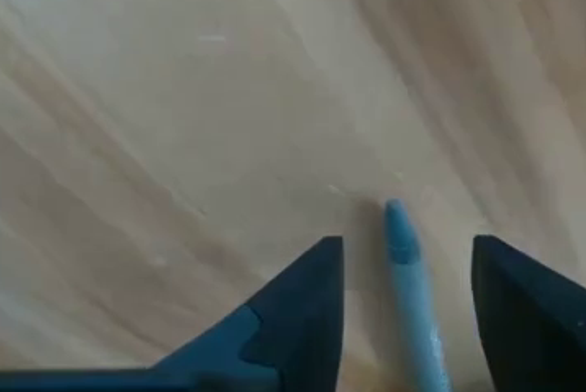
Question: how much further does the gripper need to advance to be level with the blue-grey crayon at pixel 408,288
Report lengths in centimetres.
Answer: 1.6

